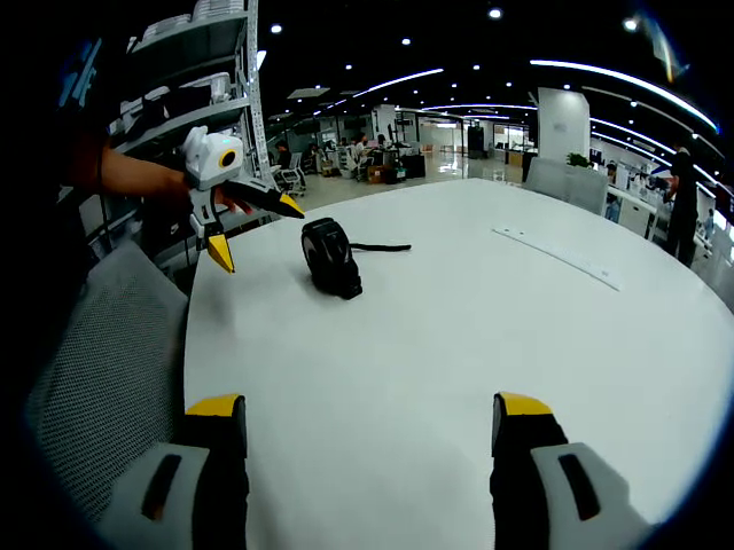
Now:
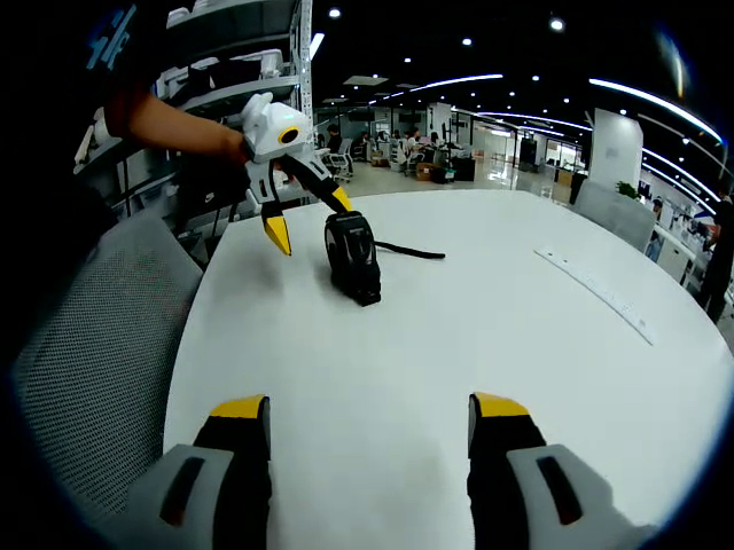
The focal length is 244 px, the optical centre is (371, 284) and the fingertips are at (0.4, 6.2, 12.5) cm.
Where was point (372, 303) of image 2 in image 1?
[356, 296]
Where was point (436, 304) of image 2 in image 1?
[411, 288]
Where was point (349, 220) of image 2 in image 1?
[323, 226]
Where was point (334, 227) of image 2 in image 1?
[311, 234]
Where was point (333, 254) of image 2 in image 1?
[312, 259]
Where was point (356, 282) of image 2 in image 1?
[337, 279]
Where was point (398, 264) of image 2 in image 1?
[369, 260]
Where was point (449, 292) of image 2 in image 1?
[421, 277]
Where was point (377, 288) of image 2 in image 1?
[358, 281]
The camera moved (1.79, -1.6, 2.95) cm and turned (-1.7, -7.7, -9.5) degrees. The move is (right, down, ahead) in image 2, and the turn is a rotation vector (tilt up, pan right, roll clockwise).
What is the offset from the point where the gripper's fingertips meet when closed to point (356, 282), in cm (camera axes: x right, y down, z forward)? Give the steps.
In image 1: (337, 279)
Lens distortion: small
Corrected for the turn = (337, 279) rotated by (1.7, 7.7, 9.5) degrees = (372, 269)
Disparity in x = 372 - 356 = 16 px
Pixels from centre = 372 - 371 = 1 px
Depth = (focal length * move right - pixels from centre * move ahead) / disparity = (244 * 1.79 - 1 * 2.95) / 16 = (436.76 - 2.95) / 16 = 433.81 / 16 = 27.1 cm
Right of the camera = (x - centre x) * depth / focal length = (356 - 371) * 27.1 / 244 = -1.7 cm
Down from the camera = (y - centre y) * depth / focal length = (282 - 284) * 27.1 / 244 = -0.2 cm
Offset = (right, down, depth) - fingertips = (-1.7, -0.2, 27.1) - (0.4, 6.2, 12.5) = (-2.1, -6.4, 14.6) cm
Is that point where the fingertips would close? no
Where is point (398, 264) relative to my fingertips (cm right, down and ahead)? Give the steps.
In image 1: (369, 260)
Lens distortion: small
Corrected for the turn = (369, 260) rotated by (1.7, 7.7, 9.5) degrees = (407, 255)
Disparity in x = 407 - 398 = 9 px, too small to triangulate
Depth: about 34.6 cm
Right of the camera: about 3.9 cm
Down from the camera: about -3.0 cm
Offset = (right, down, depth) - fingertips = (3.9, -3.0, 34.6) - (0.4, 6.2, 12.5) = (3.5, -9.2, 22.1) cm
Is that point where the fingertips would close? no
